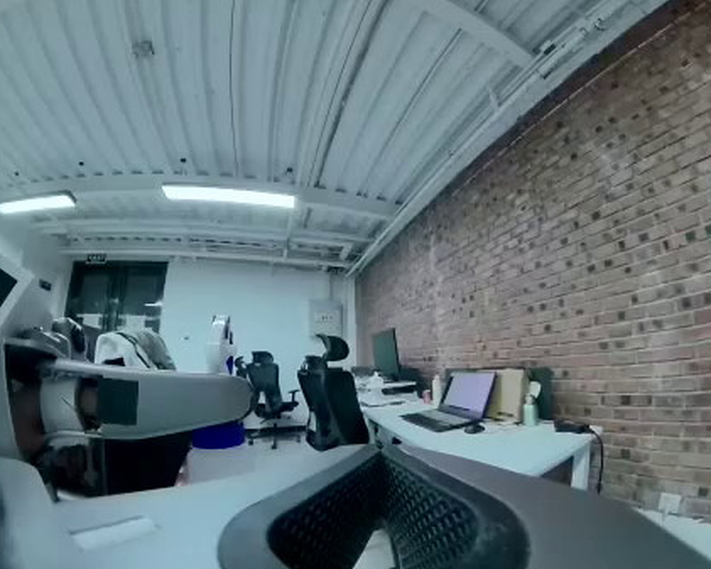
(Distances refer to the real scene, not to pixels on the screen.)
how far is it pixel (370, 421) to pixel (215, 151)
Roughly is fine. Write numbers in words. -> Two hundred forty-two centimetres.
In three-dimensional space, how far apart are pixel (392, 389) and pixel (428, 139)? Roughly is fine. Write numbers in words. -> Two hundred eight centimetres.
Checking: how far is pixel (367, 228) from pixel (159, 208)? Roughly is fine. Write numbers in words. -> Two hundred fifty-one centimetres.
